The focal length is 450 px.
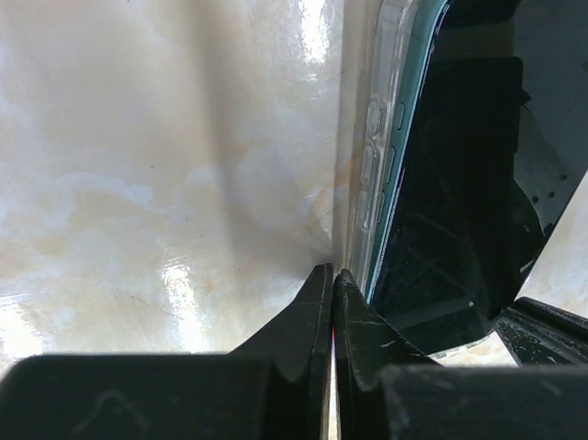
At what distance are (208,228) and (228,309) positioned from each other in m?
0.03

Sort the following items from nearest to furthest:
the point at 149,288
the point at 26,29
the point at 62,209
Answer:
the point at 26,29 → the point at 62,209 → the point at 149,288

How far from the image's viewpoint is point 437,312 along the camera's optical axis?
0.17m

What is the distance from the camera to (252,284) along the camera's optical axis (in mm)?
144

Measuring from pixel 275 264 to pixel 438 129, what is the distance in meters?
0.06

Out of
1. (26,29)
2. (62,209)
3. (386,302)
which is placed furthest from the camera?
(386,302)

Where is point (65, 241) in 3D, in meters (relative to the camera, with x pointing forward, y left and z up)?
(0.115, 0.057, -0.005)

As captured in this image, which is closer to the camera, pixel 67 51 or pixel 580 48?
pixel 67 51

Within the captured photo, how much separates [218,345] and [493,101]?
117 millimetres

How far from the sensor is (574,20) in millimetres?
113

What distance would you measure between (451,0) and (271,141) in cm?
5.5

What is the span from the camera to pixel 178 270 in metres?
0.13

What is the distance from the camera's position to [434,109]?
0.12m

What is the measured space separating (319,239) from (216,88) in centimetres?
5.8

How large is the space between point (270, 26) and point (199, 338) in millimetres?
100

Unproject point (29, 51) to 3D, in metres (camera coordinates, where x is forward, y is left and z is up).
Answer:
(0.091, 0.051, 0.033)

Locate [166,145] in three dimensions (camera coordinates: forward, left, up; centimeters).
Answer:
(11.0, 3.0, 1.8)

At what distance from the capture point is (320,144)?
123 mm

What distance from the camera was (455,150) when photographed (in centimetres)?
12.5

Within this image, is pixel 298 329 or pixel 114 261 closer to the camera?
pixel 298 329

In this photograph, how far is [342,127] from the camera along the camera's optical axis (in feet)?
0.40

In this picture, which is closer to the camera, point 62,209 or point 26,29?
point 26,29

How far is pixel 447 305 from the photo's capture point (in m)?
0.17
